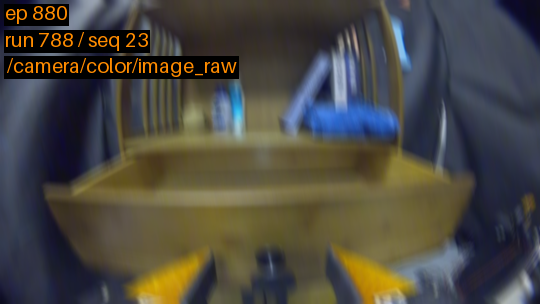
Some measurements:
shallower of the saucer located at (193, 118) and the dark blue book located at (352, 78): dark blue book
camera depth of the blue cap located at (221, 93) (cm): 58.0
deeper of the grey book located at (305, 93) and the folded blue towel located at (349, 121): grey book
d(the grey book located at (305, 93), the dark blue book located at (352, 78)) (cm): 13.4
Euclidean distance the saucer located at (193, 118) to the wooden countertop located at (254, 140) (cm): 30.9
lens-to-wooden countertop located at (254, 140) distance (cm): 35.6
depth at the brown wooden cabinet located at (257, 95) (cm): 67.3
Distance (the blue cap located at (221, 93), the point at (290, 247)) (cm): 53.3
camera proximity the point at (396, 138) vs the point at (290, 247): point at (290, 247)
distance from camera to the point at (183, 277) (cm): 9.3
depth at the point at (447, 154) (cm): 86.6
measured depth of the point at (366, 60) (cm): 45.2
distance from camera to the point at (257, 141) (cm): 35.5
